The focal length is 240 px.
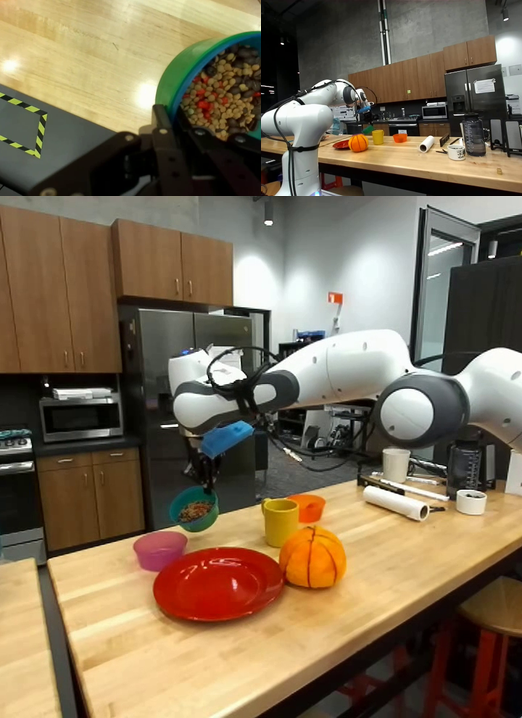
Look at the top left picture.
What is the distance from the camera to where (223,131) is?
0.210 metres

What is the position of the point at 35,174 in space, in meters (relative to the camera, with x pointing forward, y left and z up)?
(1.970, 0.791, -0.638)

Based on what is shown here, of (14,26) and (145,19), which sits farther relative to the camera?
(14,26)

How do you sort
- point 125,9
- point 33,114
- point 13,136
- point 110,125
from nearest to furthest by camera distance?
point 125,9
point 110,125
point 33,114
point 13,136

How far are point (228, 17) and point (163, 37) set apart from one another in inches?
2.72

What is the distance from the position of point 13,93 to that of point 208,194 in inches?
68.75

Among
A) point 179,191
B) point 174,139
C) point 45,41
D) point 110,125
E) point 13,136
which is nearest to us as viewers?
point 179,191

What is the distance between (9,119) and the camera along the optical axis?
1741 mm

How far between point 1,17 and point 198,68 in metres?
0.277

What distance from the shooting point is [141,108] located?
319 millimetres

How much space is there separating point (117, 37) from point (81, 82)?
0.273 feet

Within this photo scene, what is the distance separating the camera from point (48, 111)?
1622mm

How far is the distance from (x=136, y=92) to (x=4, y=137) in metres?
1.858

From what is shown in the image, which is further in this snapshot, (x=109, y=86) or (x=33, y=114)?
(x=33, y=114)

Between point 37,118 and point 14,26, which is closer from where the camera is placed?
point 14,26

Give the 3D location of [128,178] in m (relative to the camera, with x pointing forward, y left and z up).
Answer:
(0.122, 0.001, -0.041)

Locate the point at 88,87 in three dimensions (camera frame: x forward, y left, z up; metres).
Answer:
(0.324, 0.058, 0.015)

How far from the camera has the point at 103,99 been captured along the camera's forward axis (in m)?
0.326

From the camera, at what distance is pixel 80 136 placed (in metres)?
1.667

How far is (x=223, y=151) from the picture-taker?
104 mm

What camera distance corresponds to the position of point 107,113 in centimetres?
33.5

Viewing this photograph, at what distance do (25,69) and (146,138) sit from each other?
0.266 metres

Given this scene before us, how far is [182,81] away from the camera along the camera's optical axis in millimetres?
149
